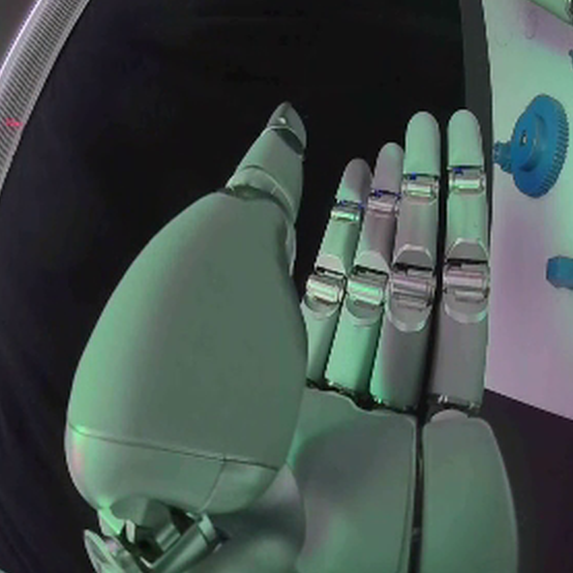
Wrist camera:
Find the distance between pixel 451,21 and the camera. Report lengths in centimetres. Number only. 54.1
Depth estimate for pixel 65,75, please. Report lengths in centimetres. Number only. 82.3
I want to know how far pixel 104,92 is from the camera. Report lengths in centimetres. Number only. 75.9
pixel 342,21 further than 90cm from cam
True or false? false
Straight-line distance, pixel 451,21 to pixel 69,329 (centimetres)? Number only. 130.6
